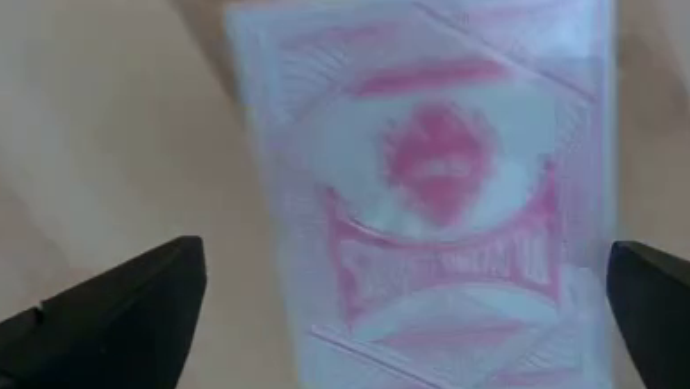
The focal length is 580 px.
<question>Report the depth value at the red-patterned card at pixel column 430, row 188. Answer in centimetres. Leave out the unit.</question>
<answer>11.2</answer>
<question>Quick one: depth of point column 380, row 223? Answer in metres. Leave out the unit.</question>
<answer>0.115</answer>
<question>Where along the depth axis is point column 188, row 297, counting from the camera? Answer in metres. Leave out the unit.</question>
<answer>0.101</answer>
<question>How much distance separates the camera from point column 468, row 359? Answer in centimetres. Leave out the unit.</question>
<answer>12.4</answer>
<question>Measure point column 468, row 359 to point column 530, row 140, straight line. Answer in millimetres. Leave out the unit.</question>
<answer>48</answer>
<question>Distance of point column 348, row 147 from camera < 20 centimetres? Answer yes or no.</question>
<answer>yes</answer>
